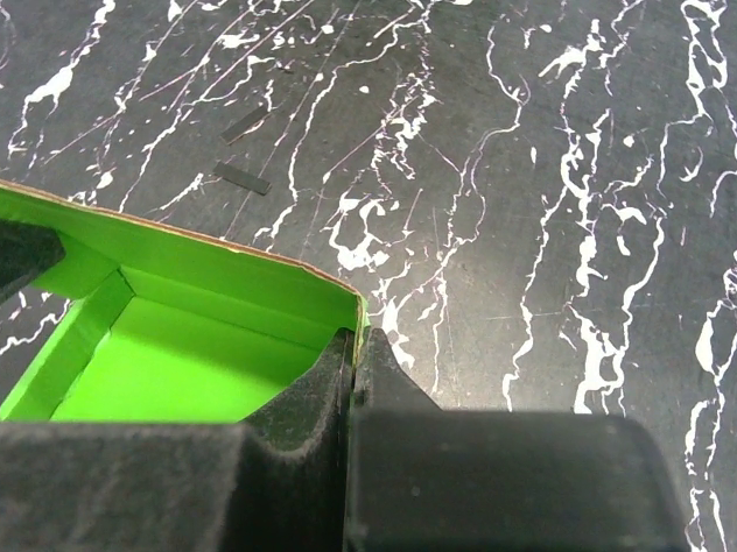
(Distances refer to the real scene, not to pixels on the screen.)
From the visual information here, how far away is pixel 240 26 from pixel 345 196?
0.128m

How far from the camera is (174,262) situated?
0.181 m

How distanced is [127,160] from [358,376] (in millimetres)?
220

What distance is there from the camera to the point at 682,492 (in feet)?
0.730

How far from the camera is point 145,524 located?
0.097 ft

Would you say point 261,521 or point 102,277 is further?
point 102,277

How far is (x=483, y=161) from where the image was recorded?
0.277 meters

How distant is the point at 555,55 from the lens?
1.002 ft

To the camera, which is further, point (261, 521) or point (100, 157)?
point (100, 157)

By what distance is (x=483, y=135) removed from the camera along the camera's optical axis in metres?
0.283

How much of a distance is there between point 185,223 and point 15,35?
6.16 inches

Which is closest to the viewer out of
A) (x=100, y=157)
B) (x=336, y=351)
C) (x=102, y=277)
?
(x=336, y=351)

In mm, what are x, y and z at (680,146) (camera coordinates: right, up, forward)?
(182, 76, 287)

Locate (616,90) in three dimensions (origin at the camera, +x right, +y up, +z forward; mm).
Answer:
(149, 112, 299)

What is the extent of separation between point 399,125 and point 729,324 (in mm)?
202

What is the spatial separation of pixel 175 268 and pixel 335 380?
110 millimetres

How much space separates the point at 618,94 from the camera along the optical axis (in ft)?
0.976

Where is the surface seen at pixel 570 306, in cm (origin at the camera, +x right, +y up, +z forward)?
(10.2, -1.6, 25.0)

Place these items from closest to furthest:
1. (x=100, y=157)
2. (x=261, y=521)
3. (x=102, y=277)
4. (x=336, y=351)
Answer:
(x=261, y=521), (x=336, y=351), (x=102, y=277), (x=100, y=157)

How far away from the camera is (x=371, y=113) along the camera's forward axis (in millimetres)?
284

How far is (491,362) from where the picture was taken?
23.9cm

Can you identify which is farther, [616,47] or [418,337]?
[616,47]

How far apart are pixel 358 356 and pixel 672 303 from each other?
0.209 metres
